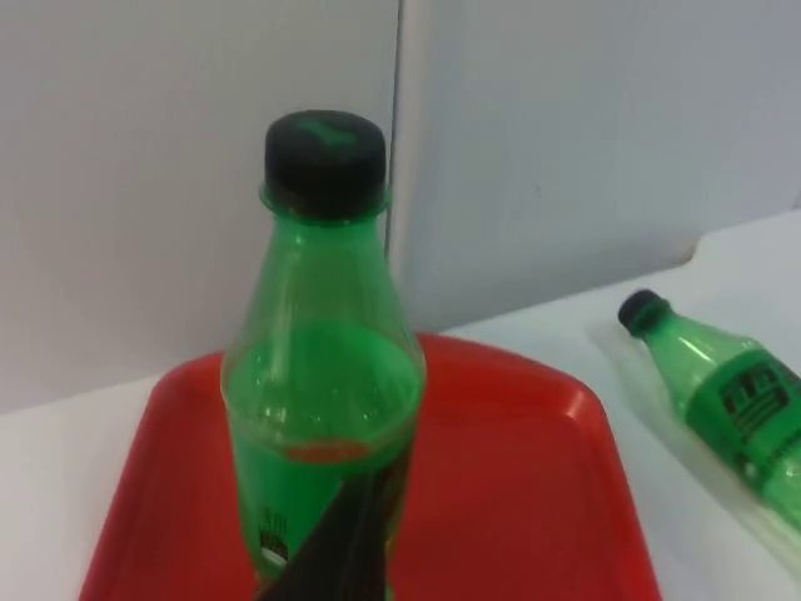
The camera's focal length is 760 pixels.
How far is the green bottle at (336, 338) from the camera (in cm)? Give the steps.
Physical size ≈ 5.5 cm
Opposite edges: (225, 354), (408, 329)
Size in the image = √((408 - 225)² + (354 - 329)²) = 185 px
Depth = focal length × physical size / size in the image = 760 × 5.5 / 185 = 22.6 cm
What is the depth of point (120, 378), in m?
0.44
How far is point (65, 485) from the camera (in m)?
0.39
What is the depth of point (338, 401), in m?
0.21
